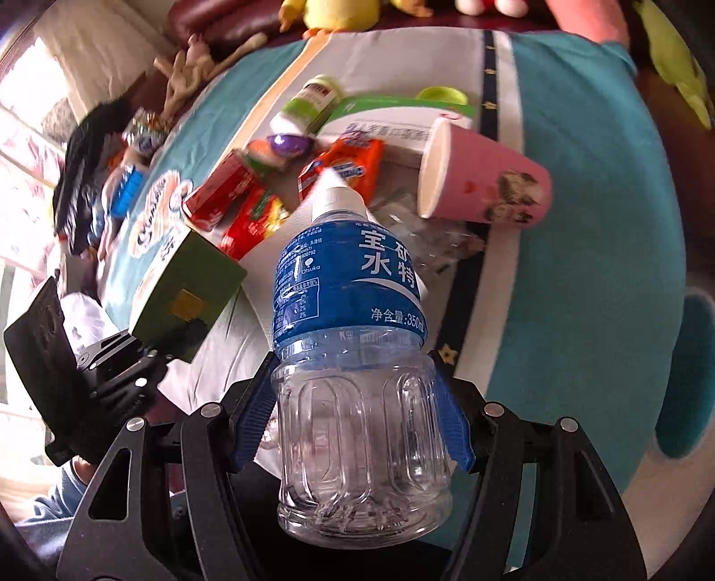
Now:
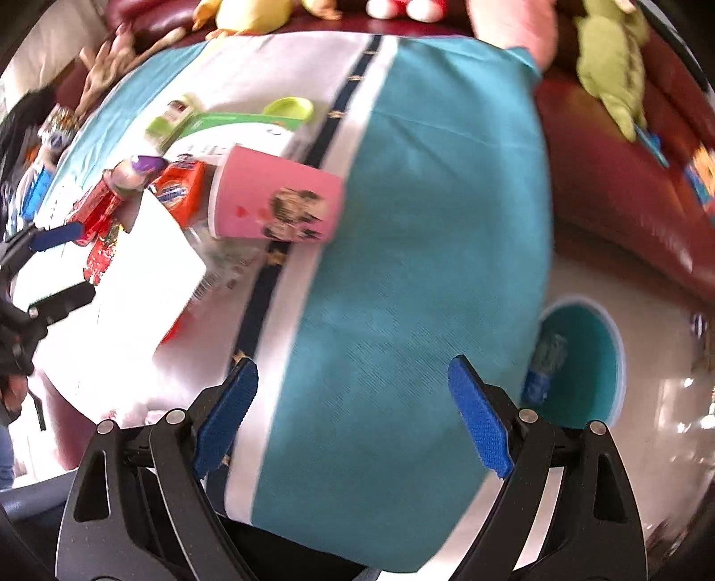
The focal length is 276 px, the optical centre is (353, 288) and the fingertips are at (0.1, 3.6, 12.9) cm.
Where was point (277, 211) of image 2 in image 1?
[503, 190]
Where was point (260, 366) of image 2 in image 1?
[469, 361]
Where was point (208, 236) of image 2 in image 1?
[411, 217]
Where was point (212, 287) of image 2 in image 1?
[418, 273]
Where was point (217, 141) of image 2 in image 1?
[386, 122]
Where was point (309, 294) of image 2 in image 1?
[515, 282]
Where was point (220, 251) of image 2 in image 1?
[423, 234]
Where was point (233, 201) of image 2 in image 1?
[462, 176]
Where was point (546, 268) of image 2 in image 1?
[684, 258]
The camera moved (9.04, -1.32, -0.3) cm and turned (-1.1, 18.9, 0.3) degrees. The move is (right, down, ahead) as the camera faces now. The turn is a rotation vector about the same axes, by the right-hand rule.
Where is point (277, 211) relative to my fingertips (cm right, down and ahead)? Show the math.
In image 1: (503, 190)
Lens distortion: too large to triangulate
Estimated depth ~ 17.1 cm
Right of the camera ~ -5.0 cm
Down from the camera ~ -5.1 cm
Offset = (right, down, depth) - fingertips = (-5.0, -5.1, 17.1) - (0.1, 3.6, 12.9) = (-5.1, -8.7, 4.2) cm
Between the fingers? no
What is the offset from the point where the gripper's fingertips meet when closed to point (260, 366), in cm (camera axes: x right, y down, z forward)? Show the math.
In image 1: (469, 361)
Lens distortion: too large to triangulate
Estimated depth ~ 20.0 cm
Right of the camera ~ -7.2 cm
Down from the camera ~ 6.1 cm
Offset = (right, down, depth) - fingertips = (-7.2, 6.1, 20.0) - (0.1, 3.6, 12.9) = (-7.3, 2.5, 7.1) cm
Between the fingers? no
